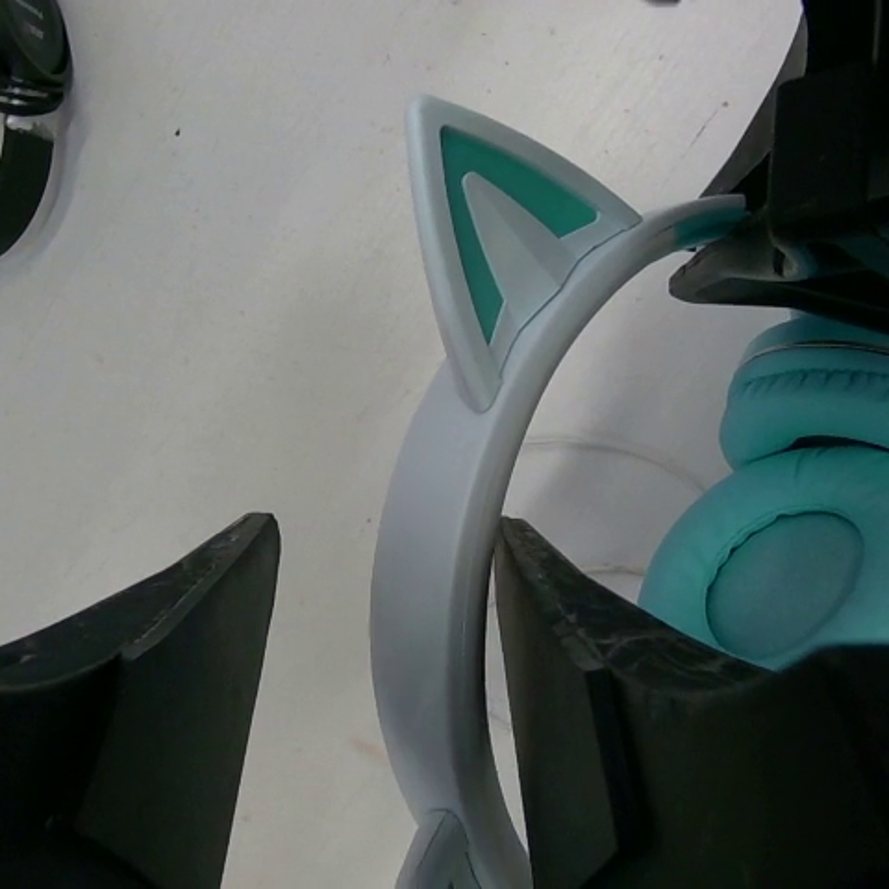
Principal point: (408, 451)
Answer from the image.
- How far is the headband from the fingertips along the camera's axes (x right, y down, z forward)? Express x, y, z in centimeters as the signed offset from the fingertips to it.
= (1.1, 1.1, -2.5)
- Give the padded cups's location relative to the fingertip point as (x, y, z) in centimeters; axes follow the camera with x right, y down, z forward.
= (10.8, 1.4, 2.9)
